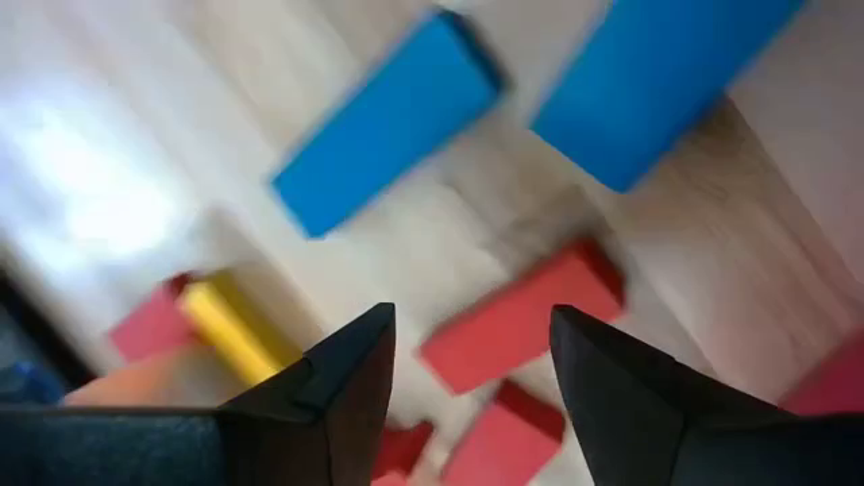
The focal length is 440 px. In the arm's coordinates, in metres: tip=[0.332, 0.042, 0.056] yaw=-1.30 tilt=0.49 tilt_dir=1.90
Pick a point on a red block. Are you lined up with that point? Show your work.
Red block: pixel (523, 317)
Going straight down, the gripper lands at: (531, 259)
Offset right in the picture: about 0.003 m
Offset up in the picture: about -0.016 m
Picture right, in the arm's axes = (cos(yaw), sin(yaw)) = (cos(-1.30), sin(-1.30)) = (0.267, -0.964)
Picture up, in the arm's axes = (-sin(yaw), cos(yaw)) = (0.964, 0.267)
Move = offset right * picture right + offset up * picture up = 0.003 * (0.267, -0.964) + (-0.016) * (0.964, 0.267) = (-0.015, -0.007) m
New position = tip + move = (0.332, 0.042) + (-0.015, -0.007) = (0.317, 0.035) m
Distance to move = sqrt((-0.015)^2 + (-0.007)^2) = 0.017 m
Lined up (within 0.02 m)? 0.017 < 0.02, so yes
